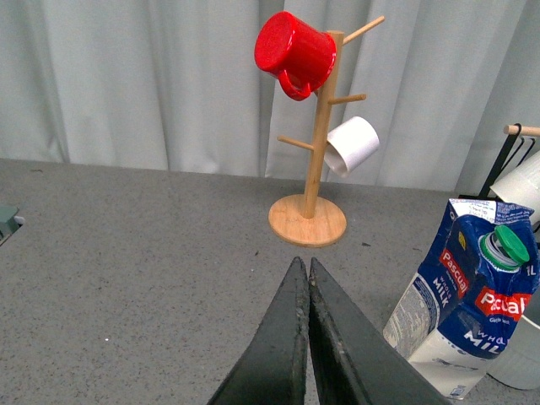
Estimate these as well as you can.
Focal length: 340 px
- width of the red cup at x=295, y=52 (mm): 92
